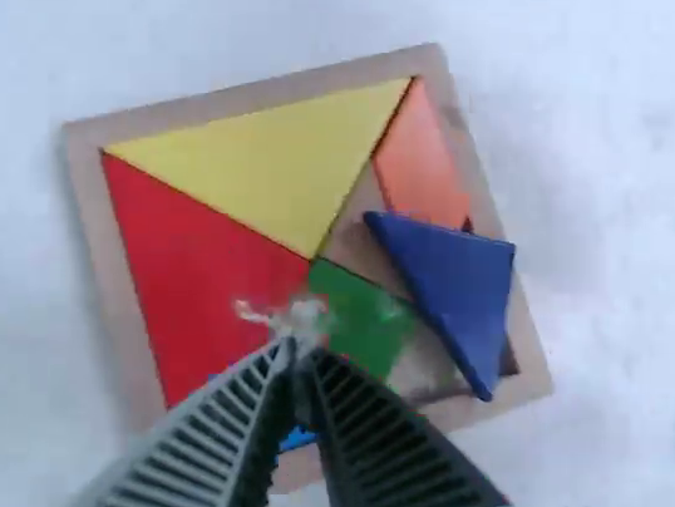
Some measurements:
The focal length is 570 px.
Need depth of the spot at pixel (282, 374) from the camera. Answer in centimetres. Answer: Roughly 11.7 cm
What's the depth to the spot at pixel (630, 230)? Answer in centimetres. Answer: Roughly 19.6 cm
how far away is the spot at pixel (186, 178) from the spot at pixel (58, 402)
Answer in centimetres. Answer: Roughly 7.1 cm
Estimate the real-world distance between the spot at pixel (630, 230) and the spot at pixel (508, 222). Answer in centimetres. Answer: Roughly 4.4 cm
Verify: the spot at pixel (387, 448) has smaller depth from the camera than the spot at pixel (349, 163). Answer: Yes
